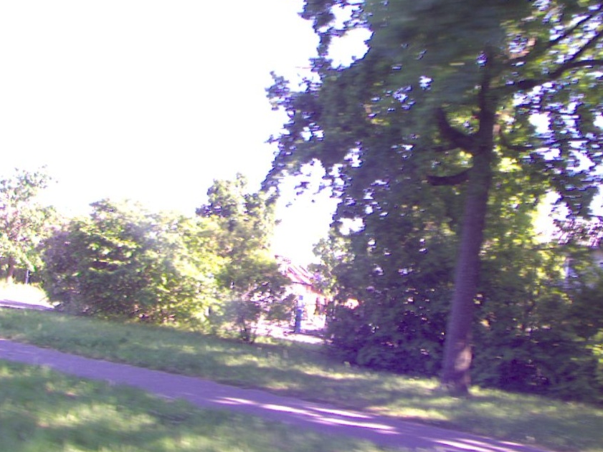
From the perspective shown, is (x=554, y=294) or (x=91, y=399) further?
(x=554, y=294)

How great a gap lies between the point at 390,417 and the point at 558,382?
7332 mm

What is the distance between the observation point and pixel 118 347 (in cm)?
1382

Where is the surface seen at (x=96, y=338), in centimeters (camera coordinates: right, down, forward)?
(-452, 239, 1550)

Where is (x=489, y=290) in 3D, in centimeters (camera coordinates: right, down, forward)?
(434, 143, 1626)

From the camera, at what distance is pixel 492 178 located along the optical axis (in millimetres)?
12044

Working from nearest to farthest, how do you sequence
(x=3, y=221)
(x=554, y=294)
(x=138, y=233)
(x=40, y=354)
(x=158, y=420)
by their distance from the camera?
(x=158, y=420), (x=40, y=354), (x=554, y=294), (x=138, y=233), (x=3, y=221)

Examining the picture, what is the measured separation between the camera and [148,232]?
2130 cm

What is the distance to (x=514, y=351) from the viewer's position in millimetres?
14356

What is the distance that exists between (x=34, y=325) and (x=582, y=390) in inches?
491

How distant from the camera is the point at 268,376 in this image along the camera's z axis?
1174cm

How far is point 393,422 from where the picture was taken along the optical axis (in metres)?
9.22

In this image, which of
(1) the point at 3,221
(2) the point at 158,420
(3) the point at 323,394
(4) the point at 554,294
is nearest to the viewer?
(2) the point at 158,420

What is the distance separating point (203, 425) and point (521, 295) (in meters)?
10.0

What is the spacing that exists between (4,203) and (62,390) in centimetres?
3070

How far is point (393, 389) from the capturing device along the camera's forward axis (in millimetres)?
11642

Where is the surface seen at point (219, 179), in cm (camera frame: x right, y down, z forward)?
(-333, -178, 2926)

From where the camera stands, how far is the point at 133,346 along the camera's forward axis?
1382 cm

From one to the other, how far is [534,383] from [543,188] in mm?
4027

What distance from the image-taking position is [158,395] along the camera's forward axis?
9398 millimetres

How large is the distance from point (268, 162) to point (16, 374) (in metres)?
7.09

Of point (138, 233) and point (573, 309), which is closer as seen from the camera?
point (573, 309)

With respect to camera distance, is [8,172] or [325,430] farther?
[8,172]
